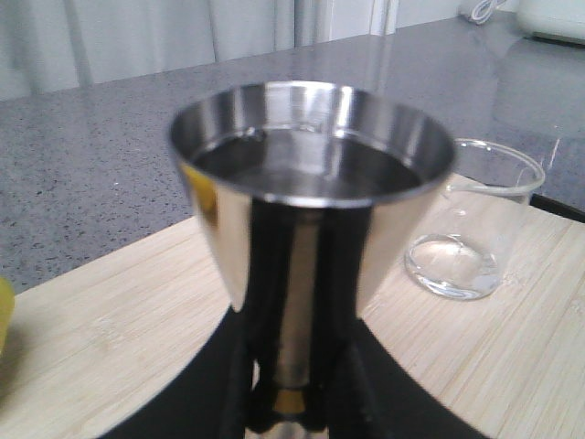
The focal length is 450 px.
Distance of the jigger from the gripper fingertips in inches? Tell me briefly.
2 in away.
